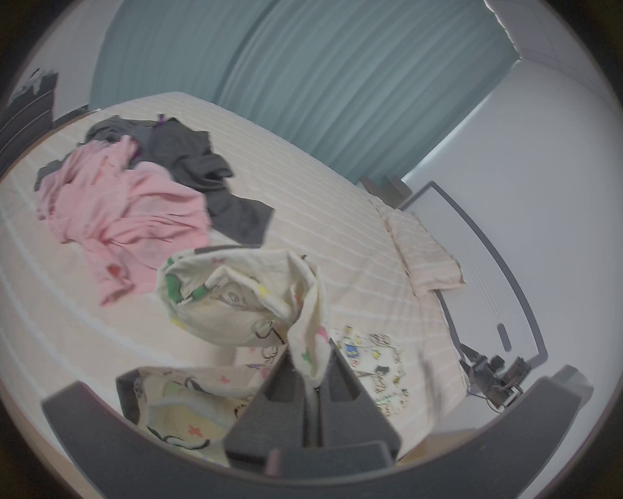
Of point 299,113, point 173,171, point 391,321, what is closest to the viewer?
point 173,171

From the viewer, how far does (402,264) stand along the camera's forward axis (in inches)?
30.88

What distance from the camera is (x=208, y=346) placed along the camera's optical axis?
194 mm

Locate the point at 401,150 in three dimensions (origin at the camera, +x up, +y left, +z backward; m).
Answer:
(0.927, -0.845, -1.317)

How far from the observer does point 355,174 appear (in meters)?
1.515

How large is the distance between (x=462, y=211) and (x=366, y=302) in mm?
1075

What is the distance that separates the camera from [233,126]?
0.688 m

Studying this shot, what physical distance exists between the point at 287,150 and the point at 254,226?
2.369ft

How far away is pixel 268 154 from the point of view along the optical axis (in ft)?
2.240

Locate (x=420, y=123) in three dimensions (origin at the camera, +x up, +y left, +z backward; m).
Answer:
(1.101, -0.957, -1.087)

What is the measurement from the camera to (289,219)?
1.567 feet

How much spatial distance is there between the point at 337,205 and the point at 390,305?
0.473 metres

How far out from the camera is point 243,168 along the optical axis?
1.647 ft

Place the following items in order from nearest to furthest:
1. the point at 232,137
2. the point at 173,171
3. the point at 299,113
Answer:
the point at 173,171 < the point at 232,137 < the point at 299,113

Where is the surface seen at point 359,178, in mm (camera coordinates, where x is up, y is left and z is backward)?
(706, -478, -1559)

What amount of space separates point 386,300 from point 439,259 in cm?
57.0

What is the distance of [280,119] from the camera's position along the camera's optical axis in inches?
42.18

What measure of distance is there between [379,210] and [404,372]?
0.960m

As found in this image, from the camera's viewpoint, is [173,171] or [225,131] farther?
[225,131]

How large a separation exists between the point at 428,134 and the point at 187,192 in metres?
1.858

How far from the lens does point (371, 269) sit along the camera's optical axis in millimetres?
573

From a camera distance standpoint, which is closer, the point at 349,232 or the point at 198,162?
the point at 198,162
